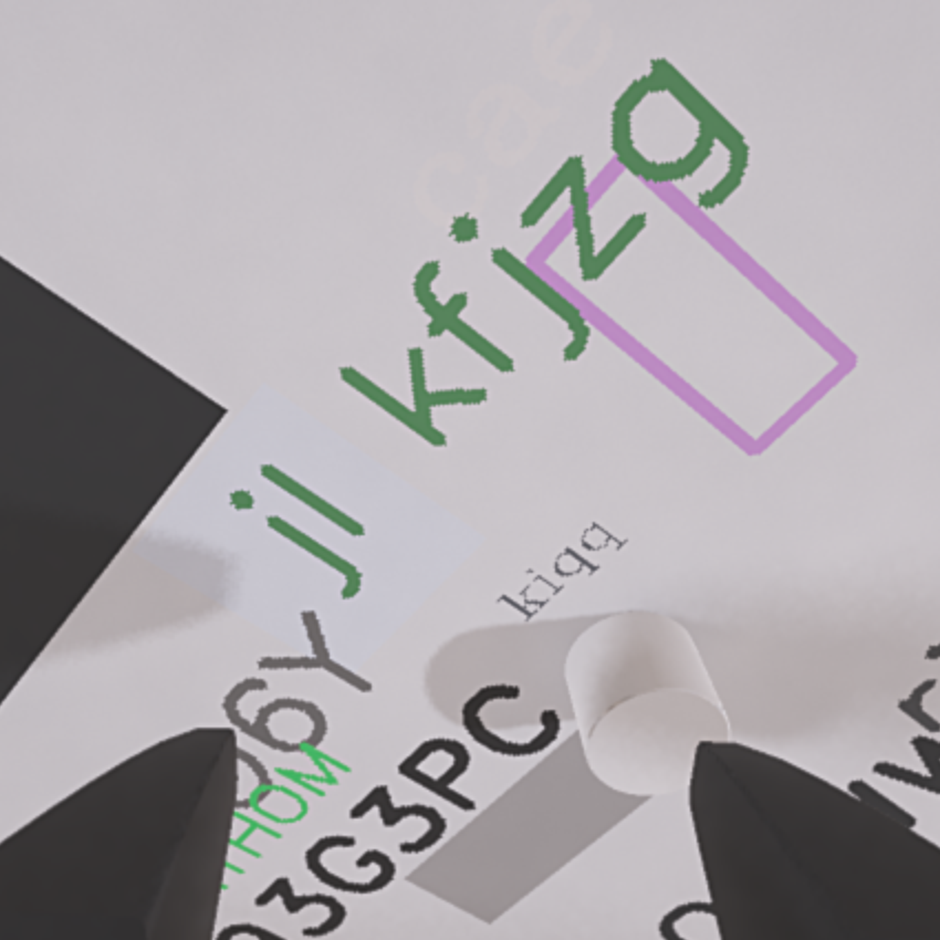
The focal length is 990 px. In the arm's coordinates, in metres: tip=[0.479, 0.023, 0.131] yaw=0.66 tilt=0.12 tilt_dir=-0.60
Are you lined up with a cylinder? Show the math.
Cylinder: at (642, 702)
Where the gripper would land: (441, 543)
Gap right in the image ≈ 0.037 m
Gap up in the image ≈ -0.020 m
Image right, in the arm's axes = (cos(yaw), sin(yaw)) = (cos(0.66), sin(0.66)) = (0.790, 0.613)
Image up, in the arm's axes = (-sin(yaw), cos(yaw)) = (-0.613, 0.790)
Move = gap right · image right + gap up · image up = 0.037 · (0.790, 0.613) + (-0.020) · (-0.613, 0.790) = (0.041, 0.007) m
Target = tip + move = (0.479, 0.023) + (0.041, 0.007) = (0.520, 0.030) m
Length of the move = √(0.041² + 0.007²) = 0.042 m
Lined up (within 0.02 m)? 0.042 ≥ 0.02, so no
